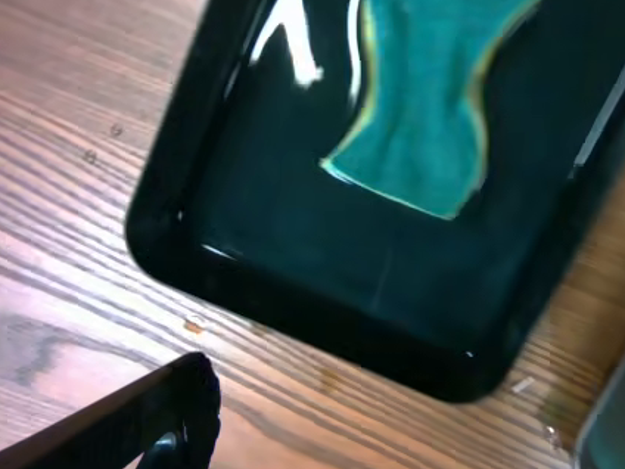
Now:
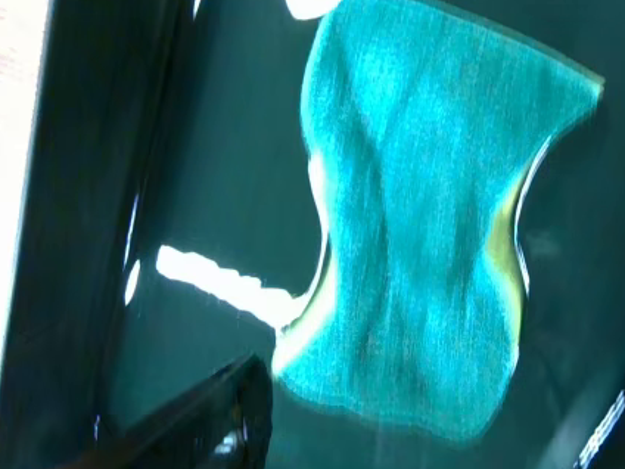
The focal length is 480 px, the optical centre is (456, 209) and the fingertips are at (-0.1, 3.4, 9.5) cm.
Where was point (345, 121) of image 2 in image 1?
out of view
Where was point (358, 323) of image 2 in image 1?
[384, 130]
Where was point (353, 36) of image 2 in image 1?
out of view
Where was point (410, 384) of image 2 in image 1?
[412, 173]
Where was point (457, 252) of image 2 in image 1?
[450, 84]
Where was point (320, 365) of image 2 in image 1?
[360, 151]
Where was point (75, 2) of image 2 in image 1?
out of view
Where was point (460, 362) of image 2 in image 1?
[446, 159]
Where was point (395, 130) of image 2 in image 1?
[419, 6]
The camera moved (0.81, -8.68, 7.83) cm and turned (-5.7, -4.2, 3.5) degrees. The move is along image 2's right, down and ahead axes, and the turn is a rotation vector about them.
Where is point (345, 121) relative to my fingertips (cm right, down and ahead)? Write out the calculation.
Same point in image 1: out of view, so can't triangulate
Estimated depth ≈ 11.6 cm
Right of the camera = (x − centre x) × depth ÷ focal length = (345 − 456) × 11.6 ÷ 480 = -2.7 cm
Down from the camera = (y − centre y) × depth ÷ focal length = (121 − 209) × 11.6 ÷ 480 = -2.1 cm
Offset = (right, down, depth) − fingertips = (-2.7, -2.1, 11.6) − (-0.1, 3.4, 9.5) = (-2.6, -5.5, 2.1) cm
Between the fingers? no
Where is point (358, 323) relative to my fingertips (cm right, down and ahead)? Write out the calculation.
Same point in image 1: (384, 130)
Lens distortion: small
Without the rotation = (384, 130) rotated by (5.7, 4.2, -3.5) degrees = (412, 84)
Parallax in y = 84 − 323 = -239 px
Pixels from centre = 84 − 209 = -125 px
Depth = (focal length × move down − pixels from centre × move ahead) ÷ parallax = (480 × (-8.68) − (-125) × 7.83) ÷ (-239) = (-4166.4 − (-978.75)) ÷ (-239) = -3187.65 ÷ (-239) = 13.3 cm
Right of the camera = (x − centre x) × depth ÷ focal length = (358 − 456) × 13.3 ÷ 480 = -2.7 cm
Down from the camera = (y − centre y) × depth ÷ focal length = (323 − 209) × 13.3 ÷ 480 = 3.2 cm
Offset = (right, down, depth) − fingertips = (-2.7, 3.2, 13.3) − (-0.1, 3.4, 9.5) = (-2.6, -0.2, 3.8) cm
Between the fingers? no
